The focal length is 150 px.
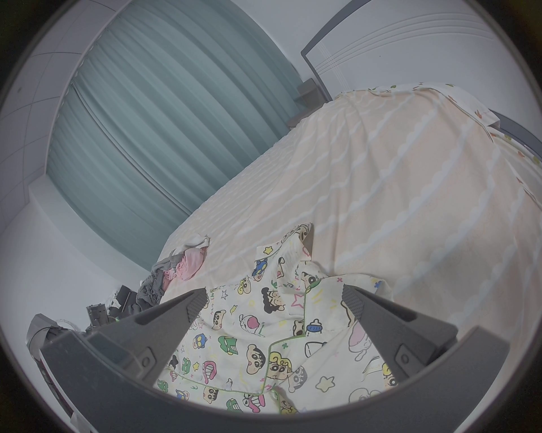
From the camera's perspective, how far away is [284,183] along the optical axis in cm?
46.9

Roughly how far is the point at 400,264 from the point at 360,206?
118 mm

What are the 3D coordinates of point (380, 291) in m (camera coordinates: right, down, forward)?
(0.125, 0.084, 0.131)

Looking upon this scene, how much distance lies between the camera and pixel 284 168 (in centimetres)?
57.5

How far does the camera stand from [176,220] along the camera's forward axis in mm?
1540

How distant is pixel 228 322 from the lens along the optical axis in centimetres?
25.1

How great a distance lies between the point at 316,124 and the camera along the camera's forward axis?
475 mm

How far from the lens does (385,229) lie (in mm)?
180

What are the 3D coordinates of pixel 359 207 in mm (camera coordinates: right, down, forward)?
(155, -16, 230)

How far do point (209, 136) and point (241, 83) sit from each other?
0.543m

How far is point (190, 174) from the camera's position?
129.7 centimetres

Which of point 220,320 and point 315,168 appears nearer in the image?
point 220,320

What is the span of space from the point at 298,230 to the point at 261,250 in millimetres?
119

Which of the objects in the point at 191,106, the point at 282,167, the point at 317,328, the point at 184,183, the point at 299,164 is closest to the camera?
the point at 317,328

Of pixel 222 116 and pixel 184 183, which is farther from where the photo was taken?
pixel 184 183

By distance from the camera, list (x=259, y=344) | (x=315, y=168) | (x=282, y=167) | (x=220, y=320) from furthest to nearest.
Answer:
1. (x=282, y=167)
2. (x=315, y=168)
3. (x=220, y=320)
4. (x=259, y=344)

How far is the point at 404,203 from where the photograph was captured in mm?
171

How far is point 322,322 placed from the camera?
148 millimetres

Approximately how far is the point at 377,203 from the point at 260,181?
1.719 feet

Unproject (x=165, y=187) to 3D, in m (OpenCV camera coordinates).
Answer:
(-1.103, -0.312, 1.315)

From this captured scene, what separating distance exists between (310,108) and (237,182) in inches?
36.45

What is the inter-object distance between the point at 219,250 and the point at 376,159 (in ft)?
1.664

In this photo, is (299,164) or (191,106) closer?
(299,164)
